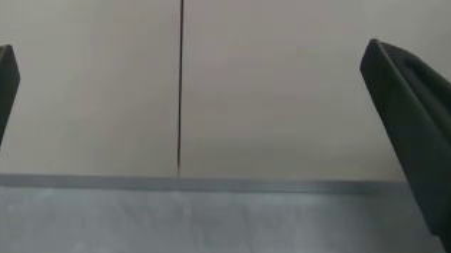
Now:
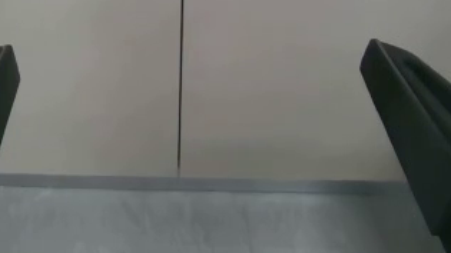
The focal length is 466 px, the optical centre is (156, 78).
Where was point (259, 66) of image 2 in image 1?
[259, 66]
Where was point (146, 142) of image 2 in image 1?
[146, 142]
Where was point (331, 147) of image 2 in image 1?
[331, 148]
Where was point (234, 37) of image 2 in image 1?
[233, 38]
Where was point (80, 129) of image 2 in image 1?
[80, 129]
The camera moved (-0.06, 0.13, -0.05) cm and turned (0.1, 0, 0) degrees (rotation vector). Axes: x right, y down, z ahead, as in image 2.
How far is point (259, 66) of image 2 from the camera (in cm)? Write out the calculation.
Same point in image 1: (259, 66)
Lens distortion: small
With the camera's turn undone = (259, 66) rotated by (-0.1, 0, 0) degrees = (259, 67)
Parallax in y = 67 - 66 = 1 px, too small to triangulate
Depth by eye ≈ 58.3 cm
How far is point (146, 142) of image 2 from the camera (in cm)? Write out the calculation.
Same point in image 1: (146, 142)
Lens distortion: small
With the camera's turn undone = (146, 142) rotated by (-0.1, 0, 0) degrees = (146, 143)
Parallax in y = 143 - 142 = 1 px, too small to triangulate
Depth by eye ≈ 69.1 cm
